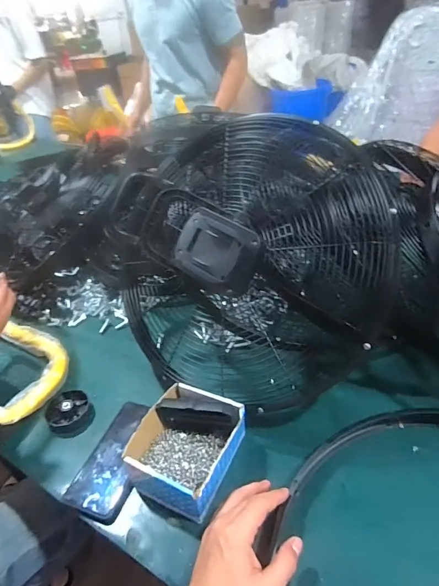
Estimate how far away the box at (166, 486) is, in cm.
49.4
